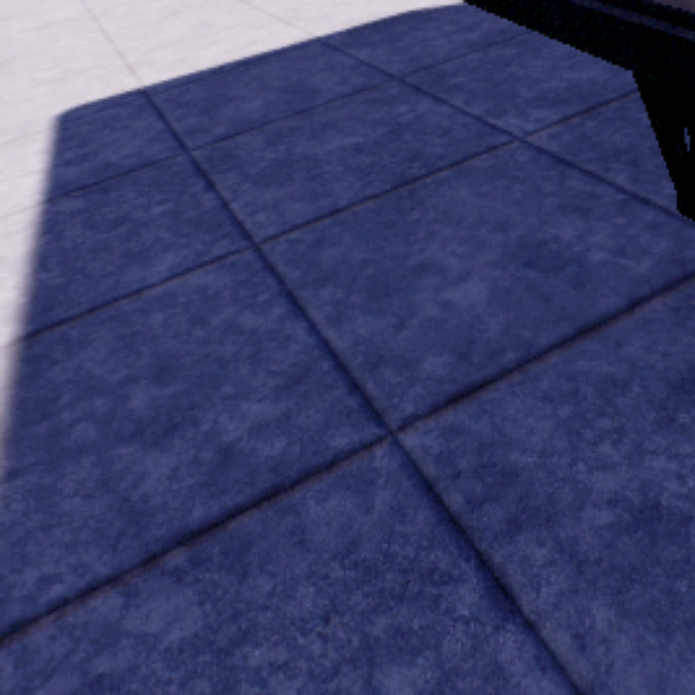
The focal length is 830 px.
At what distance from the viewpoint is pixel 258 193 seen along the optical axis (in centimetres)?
381

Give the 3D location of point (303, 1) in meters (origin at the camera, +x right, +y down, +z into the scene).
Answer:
(-0.40, -3.09, 7.12)

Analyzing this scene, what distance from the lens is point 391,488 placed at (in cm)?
213

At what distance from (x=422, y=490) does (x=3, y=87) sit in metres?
6.06

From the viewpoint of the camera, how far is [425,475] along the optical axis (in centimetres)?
213

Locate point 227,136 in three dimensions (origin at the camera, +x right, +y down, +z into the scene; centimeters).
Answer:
(-64, -117, 457)

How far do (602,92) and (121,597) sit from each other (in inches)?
117

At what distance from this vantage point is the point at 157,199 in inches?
160

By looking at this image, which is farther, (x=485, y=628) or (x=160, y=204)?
(x=160, y=204)

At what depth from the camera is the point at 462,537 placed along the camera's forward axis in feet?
6.40

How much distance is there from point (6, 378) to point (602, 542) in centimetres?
210

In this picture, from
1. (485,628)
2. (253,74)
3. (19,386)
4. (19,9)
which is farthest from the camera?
(19,9)

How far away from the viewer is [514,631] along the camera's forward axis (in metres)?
1.74

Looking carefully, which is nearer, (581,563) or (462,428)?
(581,563)

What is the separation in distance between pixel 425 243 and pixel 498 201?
36 cm

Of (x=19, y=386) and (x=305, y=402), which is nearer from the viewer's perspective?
(x=305, y=402)

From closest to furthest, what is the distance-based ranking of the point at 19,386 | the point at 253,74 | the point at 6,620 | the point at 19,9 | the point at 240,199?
the point at 6,620
the point at 19,386
the point at 240,199
the point at 253,74
the point at 19,9

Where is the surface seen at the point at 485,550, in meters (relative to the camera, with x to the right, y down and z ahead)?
(0.31, 0.42, 1.90)

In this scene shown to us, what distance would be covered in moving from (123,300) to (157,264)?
25 centimetres

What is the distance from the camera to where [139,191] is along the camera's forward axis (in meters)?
4.21

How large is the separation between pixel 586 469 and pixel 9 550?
4.74 feet

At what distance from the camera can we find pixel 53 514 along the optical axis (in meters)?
2.43

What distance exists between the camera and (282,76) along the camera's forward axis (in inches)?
208
